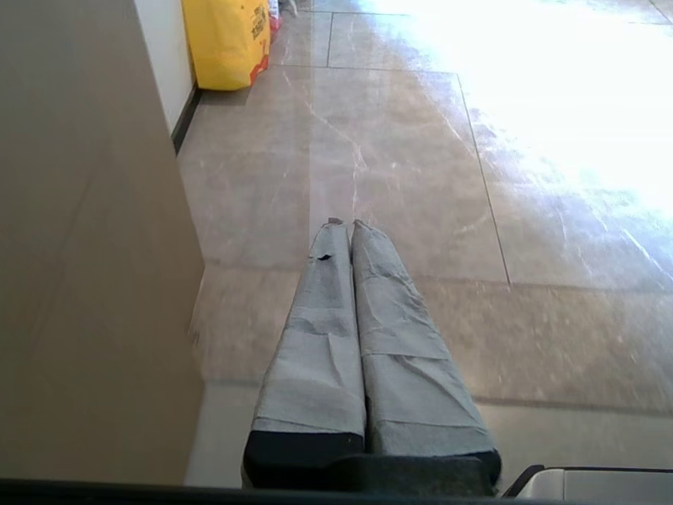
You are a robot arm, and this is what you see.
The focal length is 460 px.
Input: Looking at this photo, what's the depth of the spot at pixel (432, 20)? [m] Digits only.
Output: 1.720
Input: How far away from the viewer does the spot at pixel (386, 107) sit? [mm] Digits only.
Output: 1338
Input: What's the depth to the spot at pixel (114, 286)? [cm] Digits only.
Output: 42.5
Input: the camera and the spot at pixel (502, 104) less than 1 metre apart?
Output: No.
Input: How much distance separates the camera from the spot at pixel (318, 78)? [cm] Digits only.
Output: 142.2
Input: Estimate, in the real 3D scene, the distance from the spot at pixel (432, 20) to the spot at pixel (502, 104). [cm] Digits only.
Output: 55.7
